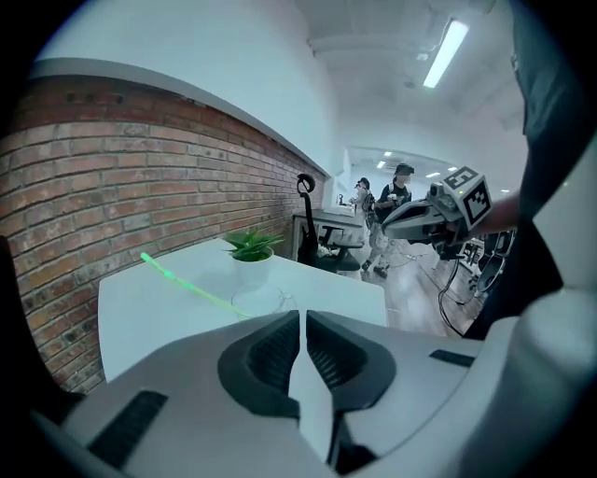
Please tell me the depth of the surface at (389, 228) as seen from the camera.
About 22.5 centimetres.
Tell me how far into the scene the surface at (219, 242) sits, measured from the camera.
About 67.5 centimetres.
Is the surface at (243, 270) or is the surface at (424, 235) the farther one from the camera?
The surface at (243, 270).
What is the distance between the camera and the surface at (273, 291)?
About 23.6 centimetres.
